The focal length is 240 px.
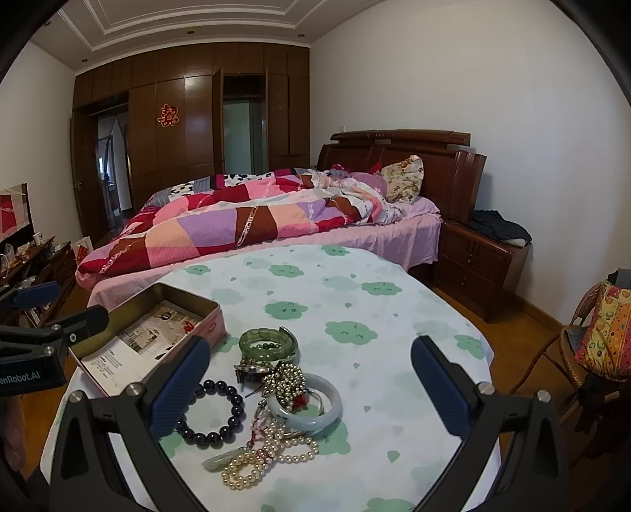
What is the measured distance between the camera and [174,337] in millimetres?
294

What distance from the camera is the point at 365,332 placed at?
0.313m

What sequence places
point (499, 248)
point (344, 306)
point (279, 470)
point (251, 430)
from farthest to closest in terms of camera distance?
point (499, 248) > point (344, 306) > point (251, 430) > point (279, 470)

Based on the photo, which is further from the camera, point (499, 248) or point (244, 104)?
point (244, 104)

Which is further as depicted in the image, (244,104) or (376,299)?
(244,104)

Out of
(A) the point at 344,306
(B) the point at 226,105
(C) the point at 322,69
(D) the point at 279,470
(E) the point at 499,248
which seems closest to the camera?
(D) the point at 279,470

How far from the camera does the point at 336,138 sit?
8.176 ft

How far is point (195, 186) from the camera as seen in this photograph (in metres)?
1.809

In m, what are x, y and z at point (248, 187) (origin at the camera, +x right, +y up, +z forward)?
(-0.326, 0.448, 1.247)

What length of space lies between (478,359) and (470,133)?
171.6 cm

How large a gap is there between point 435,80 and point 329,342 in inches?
82.94

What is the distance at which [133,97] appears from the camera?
1887 mm

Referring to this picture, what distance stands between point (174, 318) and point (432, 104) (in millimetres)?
2119

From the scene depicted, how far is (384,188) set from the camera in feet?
4.914

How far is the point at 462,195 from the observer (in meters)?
1.243

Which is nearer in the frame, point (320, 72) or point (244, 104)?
point (320, 72)

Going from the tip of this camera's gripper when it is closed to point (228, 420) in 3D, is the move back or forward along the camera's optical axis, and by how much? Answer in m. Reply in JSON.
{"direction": "forward", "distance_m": 0.062}

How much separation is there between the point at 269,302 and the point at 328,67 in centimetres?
341.0

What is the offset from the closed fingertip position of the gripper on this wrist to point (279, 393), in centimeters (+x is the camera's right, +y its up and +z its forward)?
(-2.7, -8.0, 7.5)

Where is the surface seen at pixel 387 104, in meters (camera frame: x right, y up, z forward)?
(0.758, 1.553, 1.812)

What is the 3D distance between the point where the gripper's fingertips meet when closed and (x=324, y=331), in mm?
197

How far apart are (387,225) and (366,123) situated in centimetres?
160.8

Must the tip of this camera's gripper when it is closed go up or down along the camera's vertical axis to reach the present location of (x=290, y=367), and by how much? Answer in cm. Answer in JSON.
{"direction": "down", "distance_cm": 6.7}

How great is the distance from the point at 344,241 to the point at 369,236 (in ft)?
0.486

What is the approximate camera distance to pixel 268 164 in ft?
10.120

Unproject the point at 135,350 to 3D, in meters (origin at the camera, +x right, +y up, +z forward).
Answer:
(-0.237, -0.113, 0.257)

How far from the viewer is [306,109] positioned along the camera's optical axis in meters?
3.046
